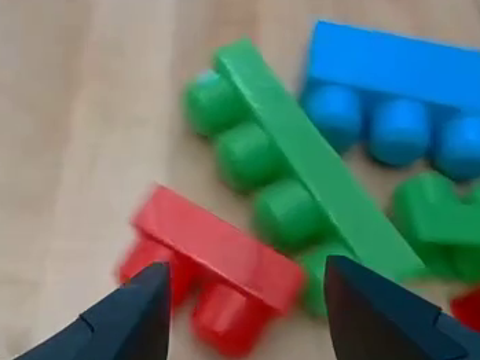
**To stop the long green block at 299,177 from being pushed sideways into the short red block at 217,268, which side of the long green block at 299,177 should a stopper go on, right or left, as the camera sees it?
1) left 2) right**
1) left

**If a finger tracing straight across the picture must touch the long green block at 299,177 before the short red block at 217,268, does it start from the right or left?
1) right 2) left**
1) right

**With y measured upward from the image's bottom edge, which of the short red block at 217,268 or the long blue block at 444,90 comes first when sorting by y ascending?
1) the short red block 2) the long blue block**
1) the short red block

